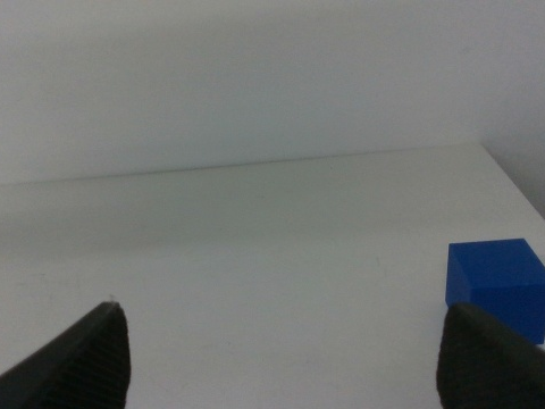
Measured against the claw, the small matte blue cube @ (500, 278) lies right.
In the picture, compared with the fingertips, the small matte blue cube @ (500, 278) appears higher.
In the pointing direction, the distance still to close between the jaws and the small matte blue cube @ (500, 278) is 177mm.
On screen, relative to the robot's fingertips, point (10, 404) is lower.
